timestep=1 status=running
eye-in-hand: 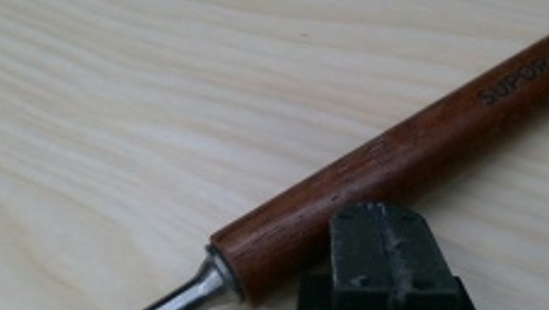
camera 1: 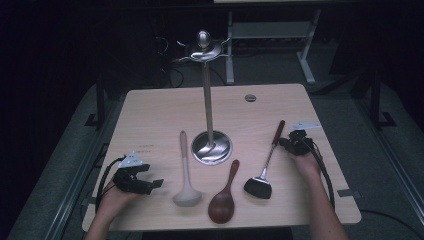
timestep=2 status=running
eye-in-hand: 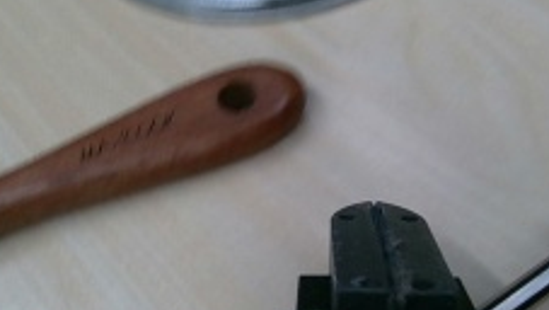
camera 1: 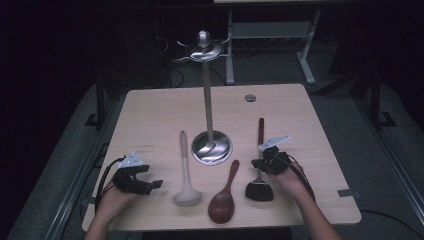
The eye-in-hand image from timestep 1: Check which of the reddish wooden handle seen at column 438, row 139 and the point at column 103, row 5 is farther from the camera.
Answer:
point at column 103, row 5
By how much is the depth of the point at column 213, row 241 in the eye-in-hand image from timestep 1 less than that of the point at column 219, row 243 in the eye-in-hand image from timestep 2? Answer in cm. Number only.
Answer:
4.3
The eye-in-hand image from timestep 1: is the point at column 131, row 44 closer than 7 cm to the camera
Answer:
no
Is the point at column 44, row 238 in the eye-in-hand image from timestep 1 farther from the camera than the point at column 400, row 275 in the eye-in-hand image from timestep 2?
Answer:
yes
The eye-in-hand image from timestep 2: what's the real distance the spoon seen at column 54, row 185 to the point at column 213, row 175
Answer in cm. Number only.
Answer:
3.9
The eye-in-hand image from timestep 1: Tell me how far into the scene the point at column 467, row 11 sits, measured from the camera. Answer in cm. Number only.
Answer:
16.2
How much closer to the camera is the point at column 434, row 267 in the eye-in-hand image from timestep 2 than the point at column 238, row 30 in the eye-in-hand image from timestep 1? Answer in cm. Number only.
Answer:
9.1
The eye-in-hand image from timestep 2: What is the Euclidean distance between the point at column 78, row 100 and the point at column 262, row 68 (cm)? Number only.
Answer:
5.9
